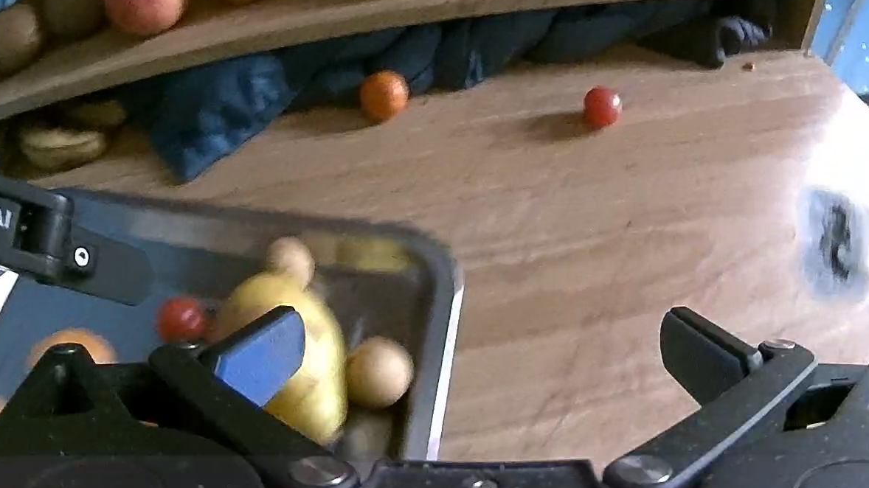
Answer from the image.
Euclidean the small orange seen at <383, 96>–the dark blue cloth seen at <217, 113> (centimetres): 11
object width the small orange seen at <383, 96> (centimetres): 3
